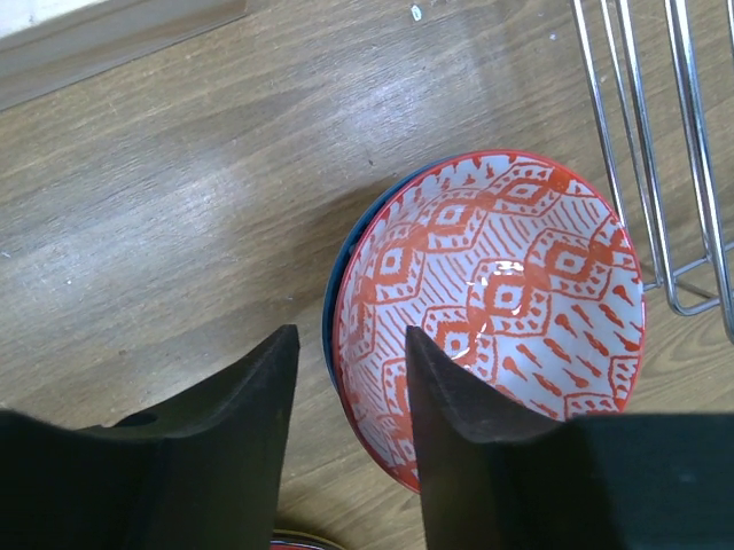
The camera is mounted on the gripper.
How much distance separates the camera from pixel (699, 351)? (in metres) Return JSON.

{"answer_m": 0.26}

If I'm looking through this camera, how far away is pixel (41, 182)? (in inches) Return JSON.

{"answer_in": 7}

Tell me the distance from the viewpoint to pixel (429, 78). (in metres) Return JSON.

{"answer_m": 0.19}

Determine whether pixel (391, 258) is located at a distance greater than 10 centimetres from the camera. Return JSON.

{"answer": true}

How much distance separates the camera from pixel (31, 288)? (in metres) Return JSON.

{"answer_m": 0.18}

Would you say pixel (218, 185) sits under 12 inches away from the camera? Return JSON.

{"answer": true}

